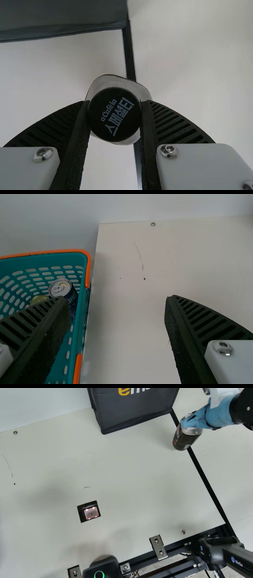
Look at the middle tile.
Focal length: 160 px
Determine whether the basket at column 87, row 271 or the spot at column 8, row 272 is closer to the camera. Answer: The basket at column 87, row 271.
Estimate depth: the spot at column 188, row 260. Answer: Around 16.5in.
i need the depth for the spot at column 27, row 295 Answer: Around 19.6in.
